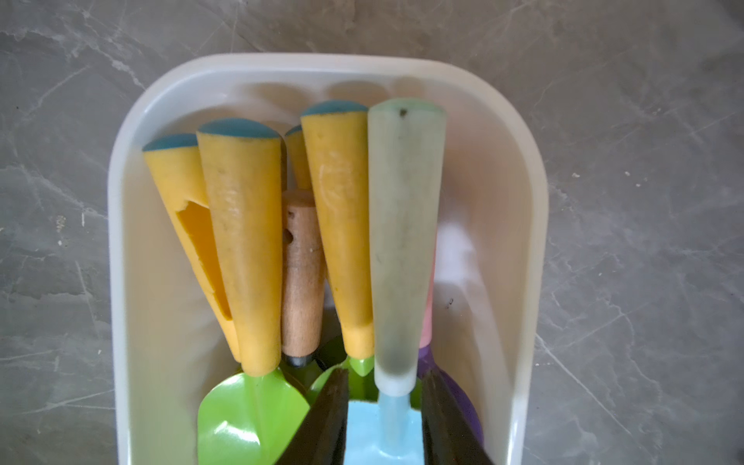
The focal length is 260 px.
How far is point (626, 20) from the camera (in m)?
0.14
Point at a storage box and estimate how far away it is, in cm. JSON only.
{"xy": [171, 354], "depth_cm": 12.6}
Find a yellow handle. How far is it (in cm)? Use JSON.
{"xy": [238, 146], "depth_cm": 8.4}
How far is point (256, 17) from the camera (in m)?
0.15
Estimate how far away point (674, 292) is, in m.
0.16
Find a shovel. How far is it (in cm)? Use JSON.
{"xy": [254, 409], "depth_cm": 13.4}
